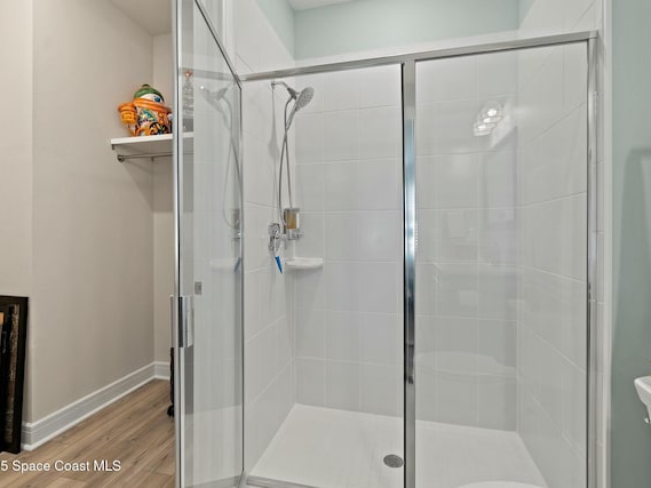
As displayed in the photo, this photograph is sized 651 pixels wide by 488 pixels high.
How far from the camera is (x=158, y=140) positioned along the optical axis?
2.13 m

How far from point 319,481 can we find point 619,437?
1096 mm

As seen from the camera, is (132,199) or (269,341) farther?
(132,199)

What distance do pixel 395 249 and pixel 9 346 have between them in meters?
1.96

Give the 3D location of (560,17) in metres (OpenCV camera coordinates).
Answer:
(0.93, -0.89, 1.40)

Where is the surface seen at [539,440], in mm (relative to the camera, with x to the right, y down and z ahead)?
(922, 847, 1527)

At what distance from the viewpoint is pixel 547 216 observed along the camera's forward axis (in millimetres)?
1471

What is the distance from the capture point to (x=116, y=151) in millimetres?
2288

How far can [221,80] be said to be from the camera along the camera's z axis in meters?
1.21

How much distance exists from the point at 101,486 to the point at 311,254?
1383mm

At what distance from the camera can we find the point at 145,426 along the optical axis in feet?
6.28

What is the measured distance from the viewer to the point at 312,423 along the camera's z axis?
6.41 feet

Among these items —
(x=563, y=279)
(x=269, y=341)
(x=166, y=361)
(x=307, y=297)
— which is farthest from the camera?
(x=166, y=361)

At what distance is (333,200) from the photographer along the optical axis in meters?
2.04

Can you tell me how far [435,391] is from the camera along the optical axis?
1.66m

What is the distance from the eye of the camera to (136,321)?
248cm

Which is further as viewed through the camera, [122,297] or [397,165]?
[122,297]

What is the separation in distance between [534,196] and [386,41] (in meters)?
1.24

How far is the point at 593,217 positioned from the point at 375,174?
1.05 meters

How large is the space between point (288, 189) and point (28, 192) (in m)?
1.26

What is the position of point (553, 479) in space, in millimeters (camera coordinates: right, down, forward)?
(906, 936, 1409)

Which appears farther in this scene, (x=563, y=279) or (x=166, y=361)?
(x=166, y=361)

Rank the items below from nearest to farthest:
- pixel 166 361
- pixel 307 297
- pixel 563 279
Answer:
1. pixel 563 279
2. pixel 307 297
3. pixel 166 361
